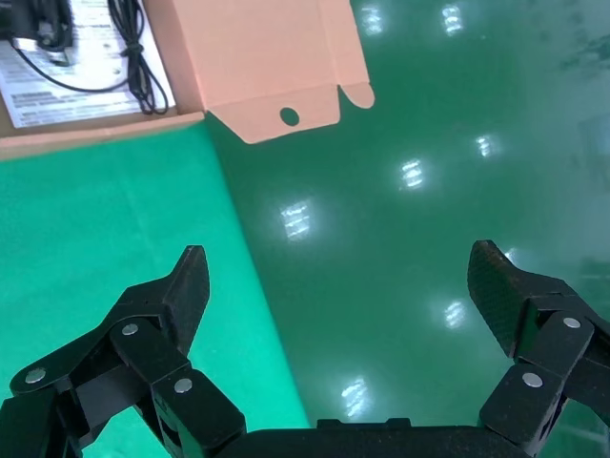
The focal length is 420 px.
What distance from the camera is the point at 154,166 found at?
16.87 inches

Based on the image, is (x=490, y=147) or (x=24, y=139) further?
(x=490, y=147)

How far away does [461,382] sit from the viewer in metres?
0.755

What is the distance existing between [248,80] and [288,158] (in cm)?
12.7

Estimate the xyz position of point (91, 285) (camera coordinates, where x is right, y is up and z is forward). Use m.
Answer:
(-0.197, -0.052, 0.383)

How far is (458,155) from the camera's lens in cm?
78.4

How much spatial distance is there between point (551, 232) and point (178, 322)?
3.705 feet

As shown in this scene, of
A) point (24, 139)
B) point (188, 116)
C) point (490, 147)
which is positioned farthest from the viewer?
point (490, 147)

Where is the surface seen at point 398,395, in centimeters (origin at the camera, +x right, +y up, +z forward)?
(14.6, -26.0, 64.1)

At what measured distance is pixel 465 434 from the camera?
68 mm

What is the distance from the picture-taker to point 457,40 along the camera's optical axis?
792 mm

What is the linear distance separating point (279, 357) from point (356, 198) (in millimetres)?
250

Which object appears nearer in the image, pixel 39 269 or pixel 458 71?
pixel 39 269

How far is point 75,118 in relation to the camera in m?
0.380

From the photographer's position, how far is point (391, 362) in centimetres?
63.6

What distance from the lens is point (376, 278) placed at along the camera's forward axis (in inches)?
24.69

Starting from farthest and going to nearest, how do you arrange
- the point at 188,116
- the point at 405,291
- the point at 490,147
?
the point at 490,147 → the point at 405,291 → the point at 188,116

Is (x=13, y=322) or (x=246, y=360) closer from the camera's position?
(x=13, y=322)

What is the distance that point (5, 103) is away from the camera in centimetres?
34.8

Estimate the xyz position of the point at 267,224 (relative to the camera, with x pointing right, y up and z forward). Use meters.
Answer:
(-0.046, 0.005, 0.510)

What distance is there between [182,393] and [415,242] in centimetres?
64.2

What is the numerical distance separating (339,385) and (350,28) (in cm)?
46.7

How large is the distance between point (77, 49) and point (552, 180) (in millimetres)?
1085
